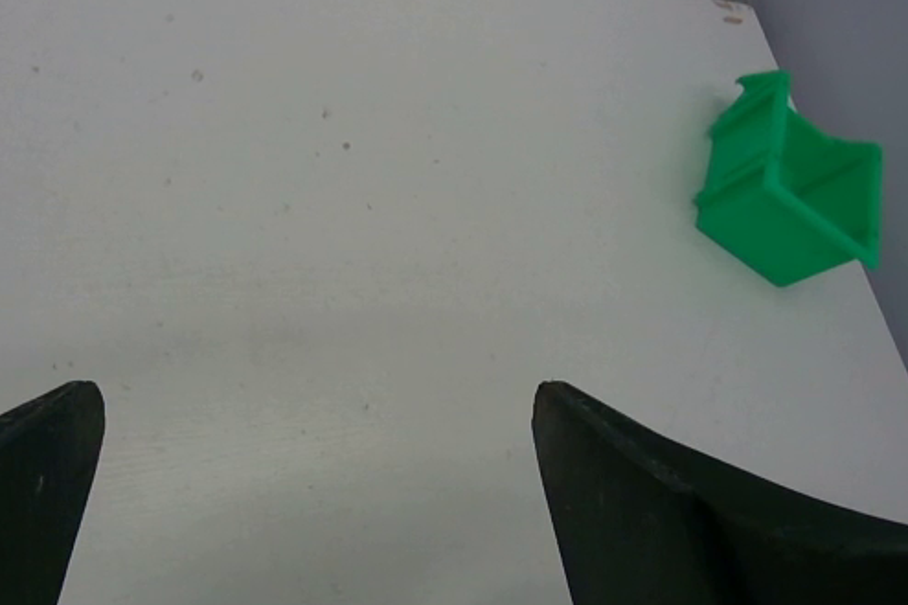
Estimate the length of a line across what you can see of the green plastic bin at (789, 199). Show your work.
Actual size: about 17.9 cm
Edges: (712, 128), (878, 252)
Size in the image = sqrt((878 - 712)^2 + (252 - 128)^2) = 207 px
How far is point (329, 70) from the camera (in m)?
0.514
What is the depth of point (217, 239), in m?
0.434
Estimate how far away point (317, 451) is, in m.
0.413
